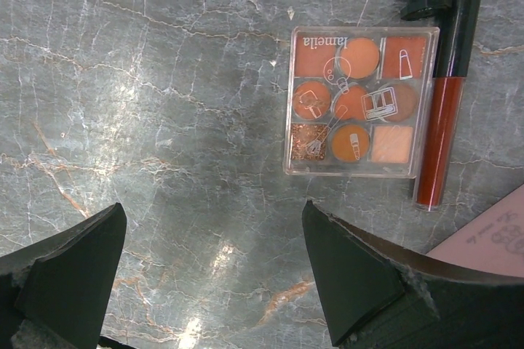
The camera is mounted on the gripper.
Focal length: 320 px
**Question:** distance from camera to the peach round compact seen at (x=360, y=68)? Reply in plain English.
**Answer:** From the viewpoint of this photo, the peach round compact seen at (x=360, y=68) is 148 millimeters away.

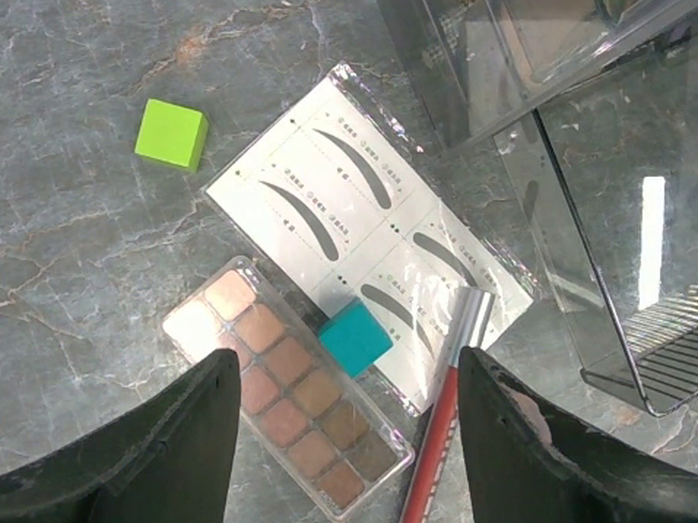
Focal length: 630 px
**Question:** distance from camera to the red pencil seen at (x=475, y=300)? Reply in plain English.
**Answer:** From the viewpoint of this photo, the red pencil seen at (x=475, y=300) is 313 millimeters away.

